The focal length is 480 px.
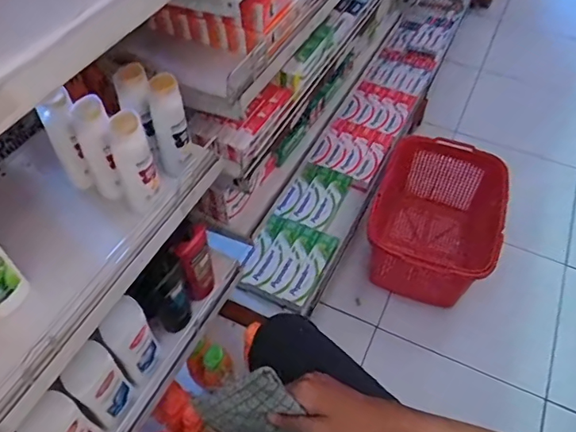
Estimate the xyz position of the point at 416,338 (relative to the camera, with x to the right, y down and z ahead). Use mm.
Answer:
(333, 317, 1241)

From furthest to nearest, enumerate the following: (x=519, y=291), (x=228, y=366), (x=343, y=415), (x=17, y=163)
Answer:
(x=519, y=291)
(x=228, y=366)
(x=17, y=163)
(x=343, y=415)

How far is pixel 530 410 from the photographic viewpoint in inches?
42.98

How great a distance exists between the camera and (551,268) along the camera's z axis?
4.134 ft

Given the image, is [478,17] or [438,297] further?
[478,17]

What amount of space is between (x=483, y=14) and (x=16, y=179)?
1.901 meters

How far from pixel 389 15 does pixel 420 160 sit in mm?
396

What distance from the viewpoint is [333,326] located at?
1.215 metres

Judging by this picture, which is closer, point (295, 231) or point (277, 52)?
point (277, 52)

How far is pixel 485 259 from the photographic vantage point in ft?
4.287

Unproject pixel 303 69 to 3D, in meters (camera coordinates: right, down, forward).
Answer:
(0.027, -0.252, 0.827)

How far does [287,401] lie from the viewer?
483mm

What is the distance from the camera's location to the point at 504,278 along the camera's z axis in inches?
49.77

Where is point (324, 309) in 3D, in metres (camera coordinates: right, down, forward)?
(0.092, 0.234, 1.203)

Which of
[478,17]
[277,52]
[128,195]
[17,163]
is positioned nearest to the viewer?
[128,195]

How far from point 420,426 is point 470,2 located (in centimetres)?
183.8

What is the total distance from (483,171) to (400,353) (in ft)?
1.697

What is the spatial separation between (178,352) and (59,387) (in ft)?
0.690

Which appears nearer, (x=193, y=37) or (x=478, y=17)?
(x=193, y=37)

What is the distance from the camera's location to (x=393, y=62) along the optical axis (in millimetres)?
1590

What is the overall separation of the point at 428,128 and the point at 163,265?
1.170 meters

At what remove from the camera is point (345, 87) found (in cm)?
110.9

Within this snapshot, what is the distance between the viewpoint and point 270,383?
483 mm
